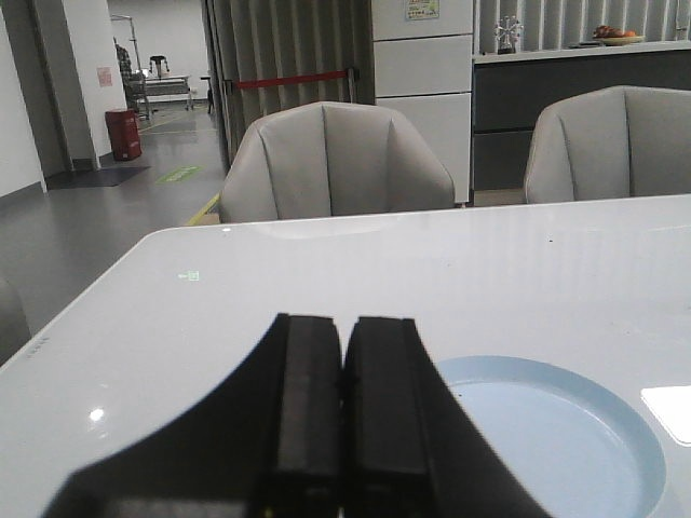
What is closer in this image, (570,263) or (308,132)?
(570,263)

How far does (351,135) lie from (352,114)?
0.047m

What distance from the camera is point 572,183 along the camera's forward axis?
1.044 m

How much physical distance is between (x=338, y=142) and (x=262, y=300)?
2.033 ft

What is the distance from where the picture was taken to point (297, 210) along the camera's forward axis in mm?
1148

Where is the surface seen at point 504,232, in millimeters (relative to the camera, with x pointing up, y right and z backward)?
(4, 234, -784)

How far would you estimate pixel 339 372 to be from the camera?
95 millimetres

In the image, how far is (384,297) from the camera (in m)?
0.605

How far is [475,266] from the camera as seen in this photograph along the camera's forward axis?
0.670 meters

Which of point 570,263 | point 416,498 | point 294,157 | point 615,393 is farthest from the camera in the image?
point 294,157

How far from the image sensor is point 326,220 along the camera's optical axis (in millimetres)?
898

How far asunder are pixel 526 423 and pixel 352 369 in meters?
0.337

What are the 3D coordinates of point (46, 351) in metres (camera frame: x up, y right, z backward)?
(-0.117, -0.302, -0.538)

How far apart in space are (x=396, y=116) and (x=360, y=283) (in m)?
0.621

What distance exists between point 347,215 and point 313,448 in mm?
1105

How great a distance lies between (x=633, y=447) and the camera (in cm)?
35.8

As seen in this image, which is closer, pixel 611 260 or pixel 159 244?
pixel 611 260

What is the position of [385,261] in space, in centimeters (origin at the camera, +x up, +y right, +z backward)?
(-3.6, 5.3, -70.7)

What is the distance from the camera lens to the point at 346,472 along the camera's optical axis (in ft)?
0.238

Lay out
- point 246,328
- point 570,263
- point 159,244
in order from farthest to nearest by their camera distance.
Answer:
1. point 159,244
2. point 570,263
3. point 246,328

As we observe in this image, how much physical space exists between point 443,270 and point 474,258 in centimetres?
5.5

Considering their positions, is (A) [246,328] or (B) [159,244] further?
(B) [159,244]

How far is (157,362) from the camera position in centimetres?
50.3
